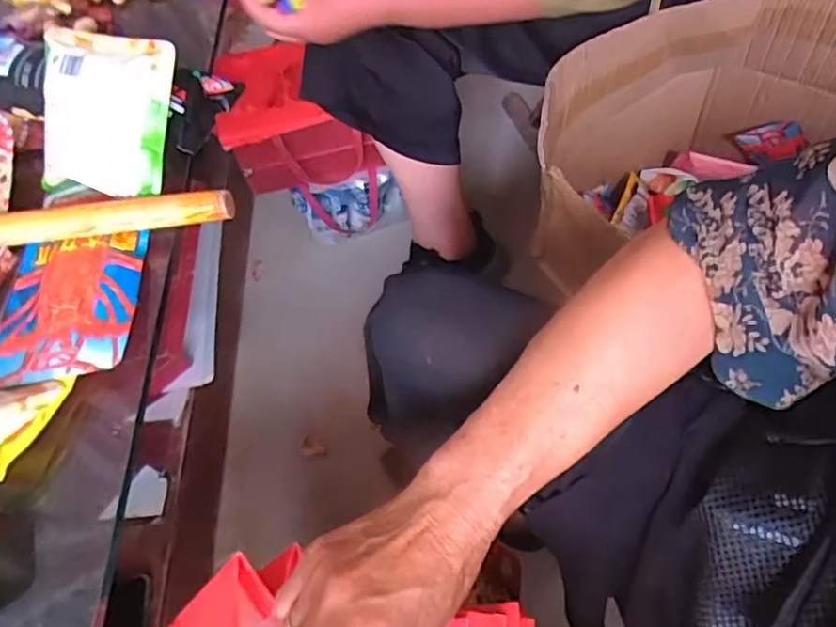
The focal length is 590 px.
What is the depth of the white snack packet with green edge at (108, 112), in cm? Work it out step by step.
Edges: (113, 35), (114, 198)
Real size ~ 13.3 cm
Apparent size = sqrt((114 - 113)**2 + (198 - 35)**2) = 163 px
Distance = focal length * real size / apparent size = 590 * 13.3 / 163 = 48.1 cm
